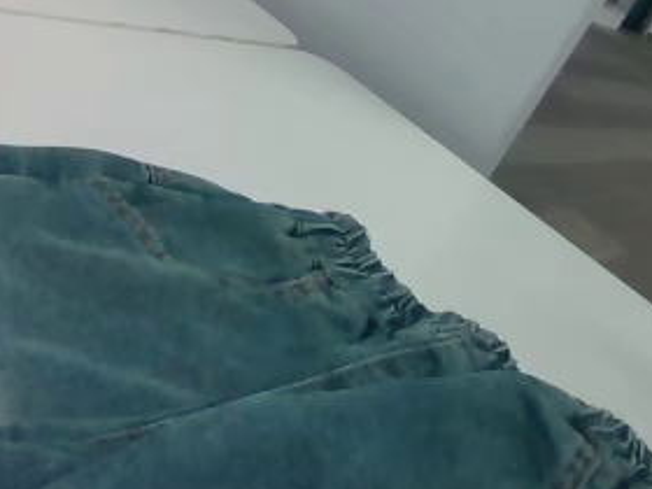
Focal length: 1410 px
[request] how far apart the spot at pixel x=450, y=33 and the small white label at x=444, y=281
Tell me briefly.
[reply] The camera can't see the small white label from here.
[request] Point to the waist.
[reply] x=469, y=343
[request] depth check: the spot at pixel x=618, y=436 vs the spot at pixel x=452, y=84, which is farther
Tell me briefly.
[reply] I'd go with the spot at pixel x=452, y=84.
